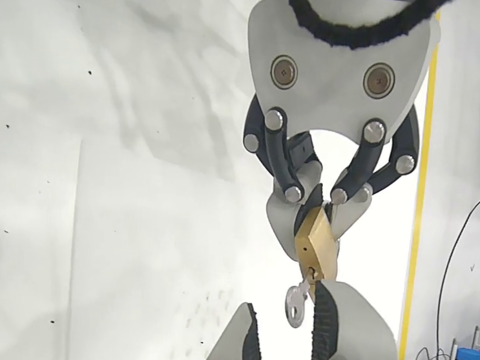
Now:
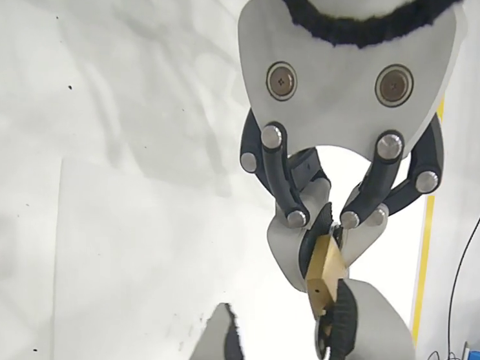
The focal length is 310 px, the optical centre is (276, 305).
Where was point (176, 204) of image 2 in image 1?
[184, 187]
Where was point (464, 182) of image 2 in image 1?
[452, 182]
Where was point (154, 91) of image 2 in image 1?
[165, 79]
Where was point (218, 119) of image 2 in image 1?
[223, 107]
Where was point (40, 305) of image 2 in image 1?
[56, 279]
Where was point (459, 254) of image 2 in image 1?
[447, 252]
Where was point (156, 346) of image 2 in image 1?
[165, 323]
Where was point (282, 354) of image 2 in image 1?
[282, 336]
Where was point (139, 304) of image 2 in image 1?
[149, 281]
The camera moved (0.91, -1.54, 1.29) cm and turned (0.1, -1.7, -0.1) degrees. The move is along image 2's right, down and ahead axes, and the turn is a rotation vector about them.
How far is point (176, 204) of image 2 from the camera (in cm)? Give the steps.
In image 1: (184, 187)
Lens distortion: small
Corrected for the turn = (184, 187) rotated by (-0.1, 1.7, 0.1) degrees = (194, 188)
Shift in x = 194 - 176 = 18 px
Pixels from centre = 194 - 276 = -82 px
Depth = (focal length * move right - pixels from centre * move ahead) / shift = (310 * 0.91 - (-82) * 1.29) / 18 = (282.1 - (-105.78)) / 18 = 387.88 / 18 = 21.5 cm
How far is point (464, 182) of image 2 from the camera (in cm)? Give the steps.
In image 1: (452, 182)
Lens distortion: too large to triangulate
Depth ≈ 210.8 cm
